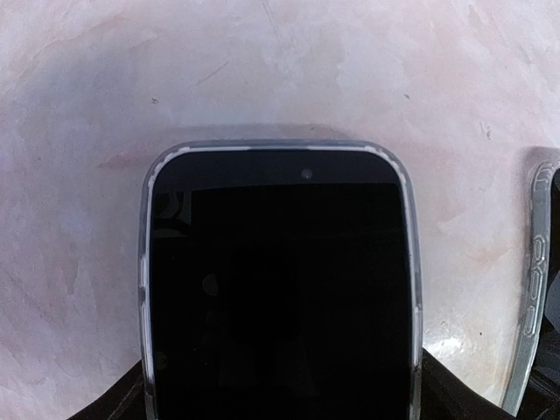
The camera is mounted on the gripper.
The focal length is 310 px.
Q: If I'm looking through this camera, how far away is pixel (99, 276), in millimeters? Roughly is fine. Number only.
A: 97
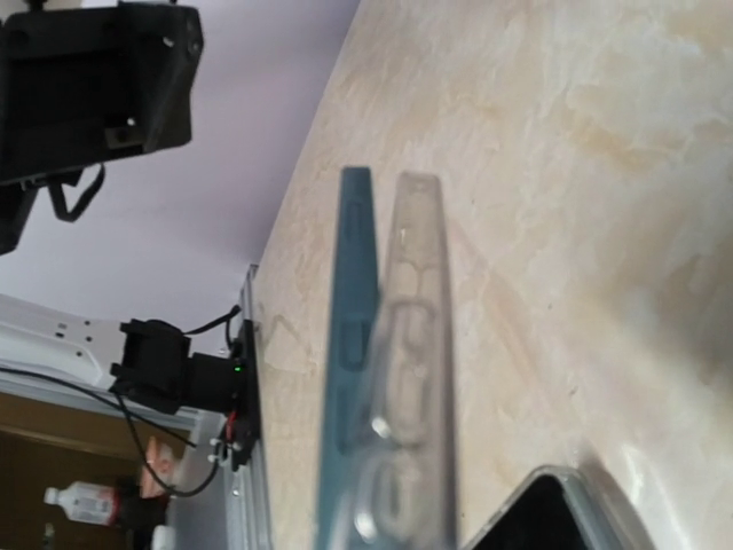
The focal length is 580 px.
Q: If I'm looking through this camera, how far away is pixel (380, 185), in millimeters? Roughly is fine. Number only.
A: 423
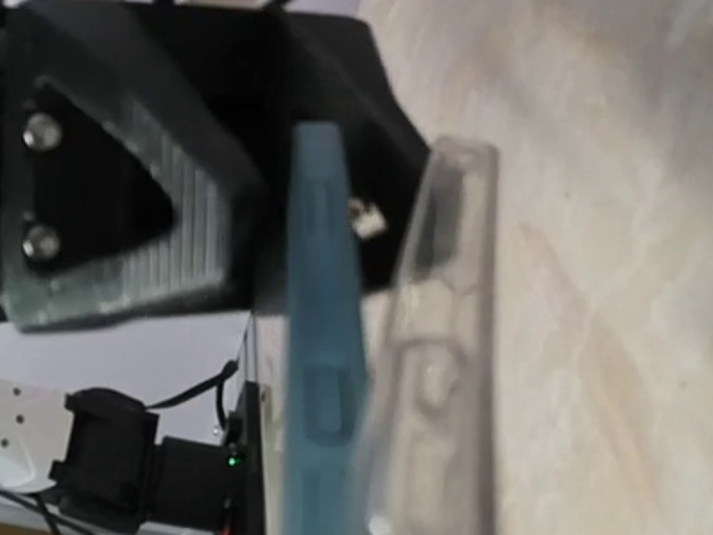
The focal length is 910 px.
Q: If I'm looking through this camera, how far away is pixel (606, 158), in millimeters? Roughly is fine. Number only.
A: 250
